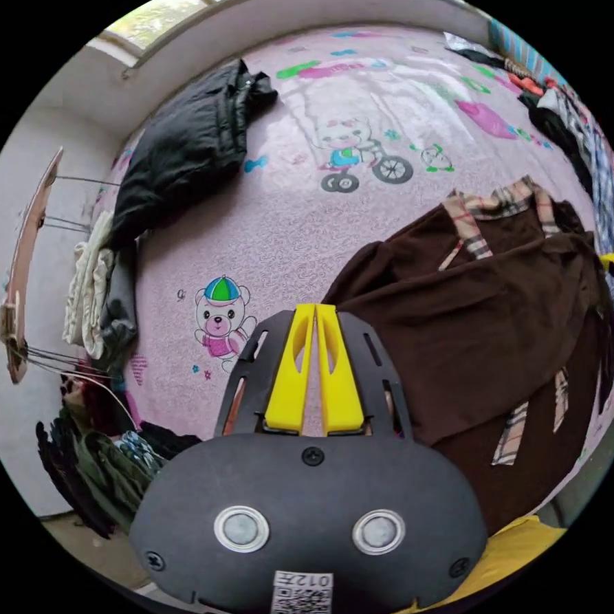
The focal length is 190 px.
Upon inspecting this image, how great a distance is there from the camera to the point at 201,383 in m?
0.29

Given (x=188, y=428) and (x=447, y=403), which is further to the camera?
(x=188, y=428)

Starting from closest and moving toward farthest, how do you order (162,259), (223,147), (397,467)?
(397,467) < (223,147) < (162,259)

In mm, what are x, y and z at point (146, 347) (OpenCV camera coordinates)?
(-370, 93, 349)

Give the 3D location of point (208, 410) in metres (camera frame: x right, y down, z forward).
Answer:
(-0.172, 0.180, 0.282)

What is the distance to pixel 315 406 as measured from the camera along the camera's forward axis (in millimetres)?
233

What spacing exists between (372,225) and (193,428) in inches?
18.25

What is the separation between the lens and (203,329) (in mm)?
293

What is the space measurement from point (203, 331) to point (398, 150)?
42.8 cm

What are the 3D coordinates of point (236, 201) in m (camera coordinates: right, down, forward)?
(-0.122, -0.182, 0.293)

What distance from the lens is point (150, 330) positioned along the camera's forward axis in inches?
13.61

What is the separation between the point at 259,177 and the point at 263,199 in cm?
5.5

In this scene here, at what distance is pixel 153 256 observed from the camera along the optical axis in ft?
1.19

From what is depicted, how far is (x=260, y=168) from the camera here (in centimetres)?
28.6

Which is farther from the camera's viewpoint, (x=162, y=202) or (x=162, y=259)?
(x=162, y=259)

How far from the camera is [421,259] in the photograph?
0.20 metres

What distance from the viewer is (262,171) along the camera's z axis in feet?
0.93

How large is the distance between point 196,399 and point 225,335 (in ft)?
0.48

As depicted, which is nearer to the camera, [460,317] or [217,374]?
[460,317]

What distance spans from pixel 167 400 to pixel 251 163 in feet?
1.66

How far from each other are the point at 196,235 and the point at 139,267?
0.24 meters

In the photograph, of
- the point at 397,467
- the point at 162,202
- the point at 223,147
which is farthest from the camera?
the point at 162,202

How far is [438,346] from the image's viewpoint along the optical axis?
19.4 cm
